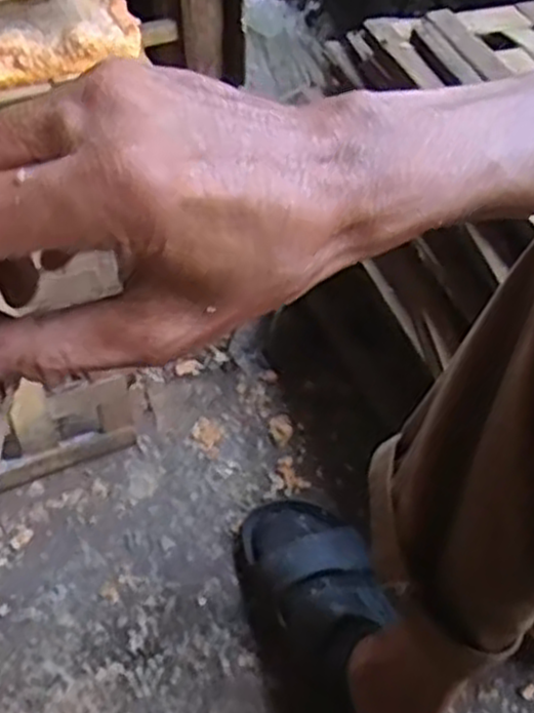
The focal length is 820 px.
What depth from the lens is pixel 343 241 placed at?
0.852 ft

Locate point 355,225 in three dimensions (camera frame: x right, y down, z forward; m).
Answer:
(0.028, -0.042, 0.256)

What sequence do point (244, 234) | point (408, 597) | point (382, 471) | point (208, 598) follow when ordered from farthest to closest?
point (208, 598)
point (382, 471)
point (408, 597)
point (244, 234)

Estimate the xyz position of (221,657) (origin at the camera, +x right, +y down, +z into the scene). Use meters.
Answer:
(-0.040, 0.265, 0.750)

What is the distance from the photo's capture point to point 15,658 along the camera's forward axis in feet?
2.368

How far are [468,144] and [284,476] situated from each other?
595mm

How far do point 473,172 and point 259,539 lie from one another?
55.6 centimetres

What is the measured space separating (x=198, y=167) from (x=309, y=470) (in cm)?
64.3

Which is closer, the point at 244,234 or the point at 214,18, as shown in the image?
the point at 244,234

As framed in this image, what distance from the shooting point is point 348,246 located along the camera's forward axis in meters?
0.261

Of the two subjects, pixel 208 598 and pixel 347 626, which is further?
pixel 208 598

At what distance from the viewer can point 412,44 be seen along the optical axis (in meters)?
0.732

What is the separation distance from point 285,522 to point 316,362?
189 mm

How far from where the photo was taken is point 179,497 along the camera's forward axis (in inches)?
32.23

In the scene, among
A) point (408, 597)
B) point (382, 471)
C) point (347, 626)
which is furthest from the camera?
point (347, 626)

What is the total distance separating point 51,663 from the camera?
28.73 inches

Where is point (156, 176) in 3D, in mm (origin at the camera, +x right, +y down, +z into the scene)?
(-28, -45, 202)

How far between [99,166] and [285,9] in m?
1.159

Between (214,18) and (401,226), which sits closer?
(401,226)

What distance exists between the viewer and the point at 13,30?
58.3 cm

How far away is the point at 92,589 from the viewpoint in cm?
76.6

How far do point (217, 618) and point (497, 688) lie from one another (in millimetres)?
253

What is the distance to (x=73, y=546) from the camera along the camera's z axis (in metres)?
0.783
